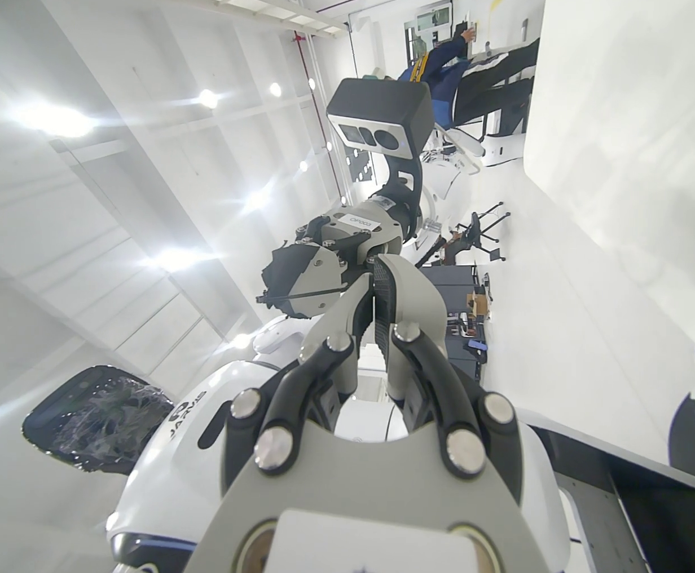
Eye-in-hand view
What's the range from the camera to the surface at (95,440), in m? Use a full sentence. The surface at (95,440) has a depth from the camera of 0.516 m.
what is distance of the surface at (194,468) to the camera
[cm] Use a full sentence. From the viewpoint of this photo, the surface at (194,468) is 39.2 cm away.
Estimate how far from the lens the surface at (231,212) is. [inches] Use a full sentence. From the lens, the surface at (231,212) is about 174.1 in away.
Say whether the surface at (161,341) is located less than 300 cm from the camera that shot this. No.
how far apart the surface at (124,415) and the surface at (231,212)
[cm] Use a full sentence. In the real scene, the surface at (124,415) and the surface at (231,212) are separated by 443.7 cm, point to point.
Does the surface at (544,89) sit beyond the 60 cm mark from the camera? No.
